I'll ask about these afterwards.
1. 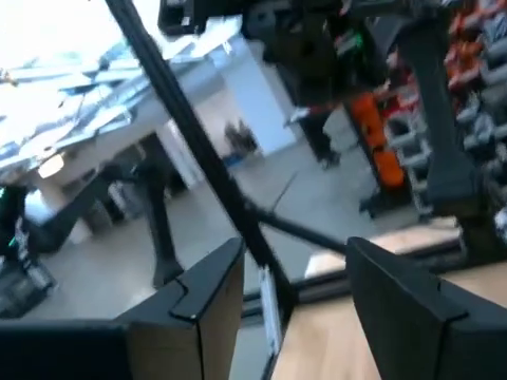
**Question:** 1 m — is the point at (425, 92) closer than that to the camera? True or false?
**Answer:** True

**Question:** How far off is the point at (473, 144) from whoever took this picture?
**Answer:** About 1.85 m.

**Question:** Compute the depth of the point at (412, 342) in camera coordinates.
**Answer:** About 0.07 m from the camera.

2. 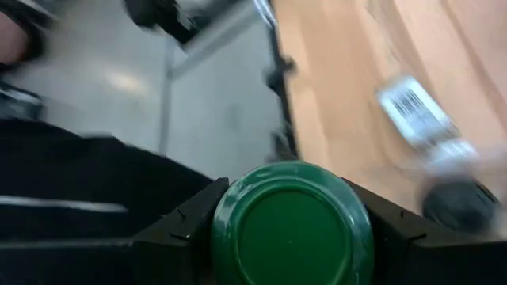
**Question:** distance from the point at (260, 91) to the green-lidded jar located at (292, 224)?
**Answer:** They're about 1.57 m apart.

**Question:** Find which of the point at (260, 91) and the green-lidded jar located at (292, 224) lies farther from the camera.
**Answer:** The point at (260, 91) is the farther one.

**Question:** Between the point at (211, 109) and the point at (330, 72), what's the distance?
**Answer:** They're about 1.55 m apart.

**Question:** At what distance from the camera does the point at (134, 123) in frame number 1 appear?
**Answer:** The camera is 5.26 m from the point at (134, 123) in frame number 1.

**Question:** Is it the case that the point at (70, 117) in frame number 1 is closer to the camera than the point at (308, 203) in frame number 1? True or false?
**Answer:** False

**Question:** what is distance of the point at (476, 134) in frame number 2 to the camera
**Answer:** 0.26 m or so.

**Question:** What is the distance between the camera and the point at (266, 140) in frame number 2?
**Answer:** The camera is 1.46 m from the point at (266, 140) in frame number 2.

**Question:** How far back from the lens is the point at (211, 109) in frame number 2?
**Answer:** Close to 1.88 m.

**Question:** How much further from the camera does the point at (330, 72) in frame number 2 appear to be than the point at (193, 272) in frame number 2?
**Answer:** 0.33 m, approximately.

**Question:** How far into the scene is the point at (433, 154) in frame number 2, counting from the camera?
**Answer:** The point at (433, 154) in frame number 2 sits about 0.25 m away.

